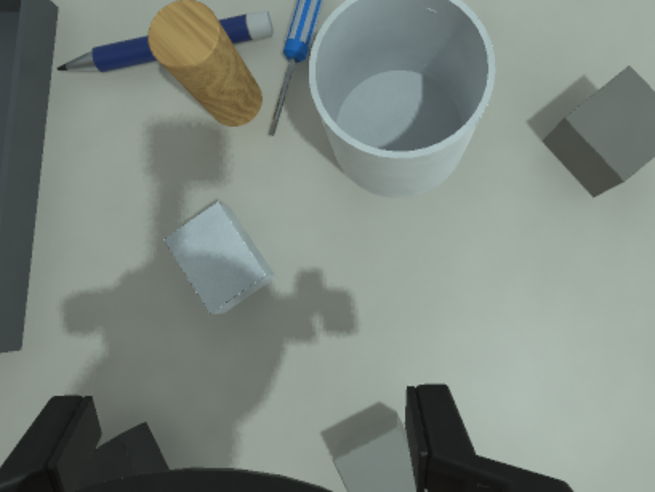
What's the depth of the block located at (380,468) in this frame (inches)? Answer in JSON.
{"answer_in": 11.0}
I'm trying to tell which is farther from the camera, the screwdriver located at (305,15) or the cylinder located at (205,61). Answer in JSON.
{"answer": "screwdriver"}
What distance is the cube located at (614,132) from the camera at (inches)? Answer in JSON.
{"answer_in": 10.8}
